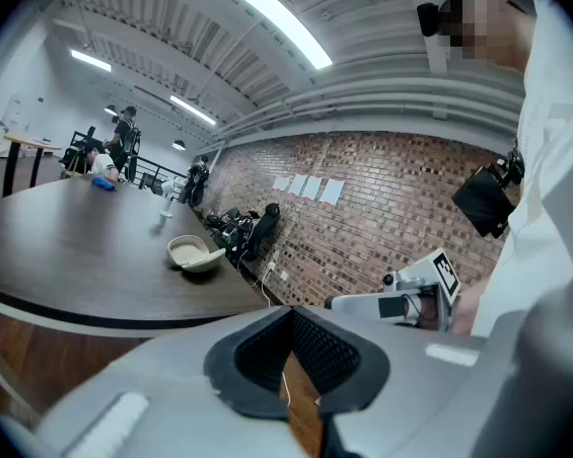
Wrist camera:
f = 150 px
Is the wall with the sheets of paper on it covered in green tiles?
No, that wall is made of reddish-brown brick.
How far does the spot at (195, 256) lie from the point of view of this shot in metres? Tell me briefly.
The spot at (195, 256) is at a depth of 0.42 meters.
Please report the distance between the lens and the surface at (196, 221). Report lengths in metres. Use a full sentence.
From the lens, the surface at (196, 221) is about 0.83 meters away.
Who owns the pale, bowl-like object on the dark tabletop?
I can't tell who owns it from the photo.
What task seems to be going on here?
Handling objects at a table with a gripper
